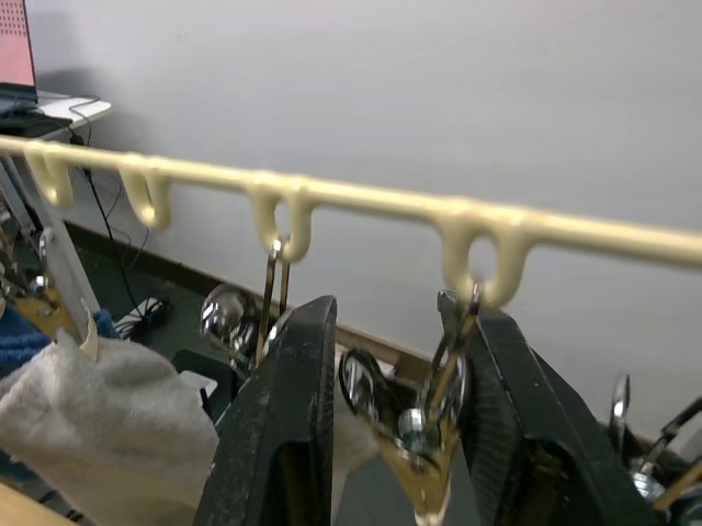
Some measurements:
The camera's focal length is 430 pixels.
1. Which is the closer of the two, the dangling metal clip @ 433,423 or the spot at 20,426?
The dangling metal clip @ 433,423.
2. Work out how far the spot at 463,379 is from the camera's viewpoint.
3.1 in.
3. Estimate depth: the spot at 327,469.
2.7 in.
